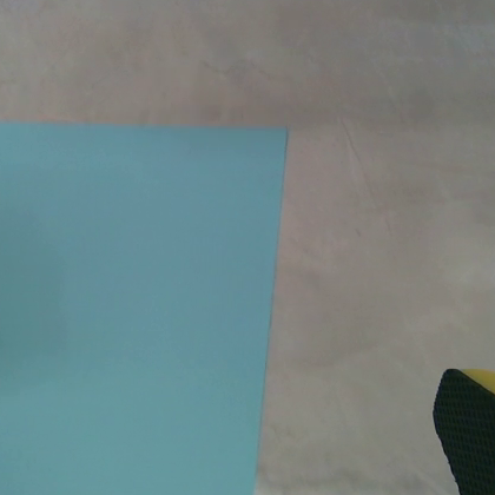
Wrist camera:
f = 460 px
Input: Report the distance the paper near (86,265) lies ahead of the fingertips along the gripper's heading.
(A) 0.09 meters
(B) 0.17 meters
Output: (A) 0.09 meters
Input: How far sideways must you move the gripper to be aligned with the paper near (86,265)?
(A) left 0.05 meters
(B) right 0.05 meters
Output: (A) left 0.05 meters
